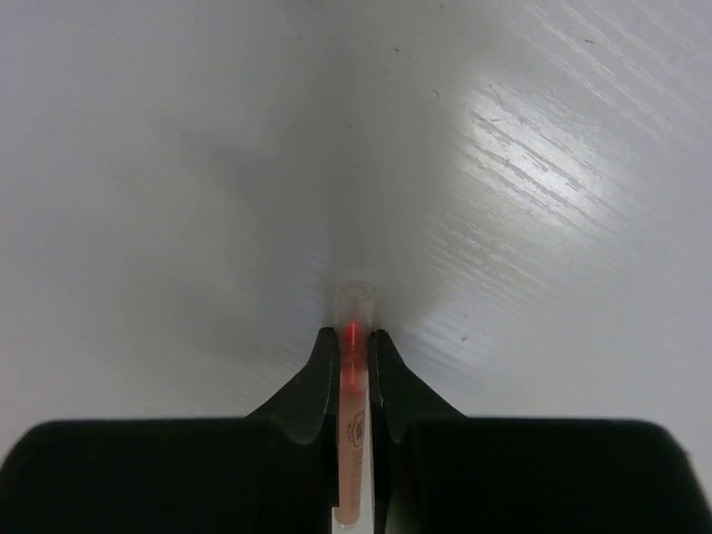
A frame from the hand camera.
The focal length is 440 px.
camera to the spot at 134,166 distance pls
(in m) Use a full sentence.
The depth of the spot at 134,166 is 0.129 meters.
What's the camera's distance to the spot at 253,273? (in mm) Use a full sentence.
Measured from the camera, the spot at 253,273 is 143 millimeters away.
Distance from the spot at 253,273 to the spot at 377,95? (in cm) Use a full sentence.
A straight line from the spot at 377,95 to the spot at 253,273 would be 6.8 centimeters long.
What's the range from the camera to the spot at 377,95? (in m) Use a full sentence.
The camera sees the spot at 377,95 at a depth of 0.115 meters.
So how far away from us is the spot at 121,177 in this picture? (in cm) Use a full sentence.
In camera coordinates, the spot at 121,177 has a depth of 13.1 centimeters.
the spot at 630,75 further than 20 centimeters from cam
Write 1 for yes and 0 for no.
0
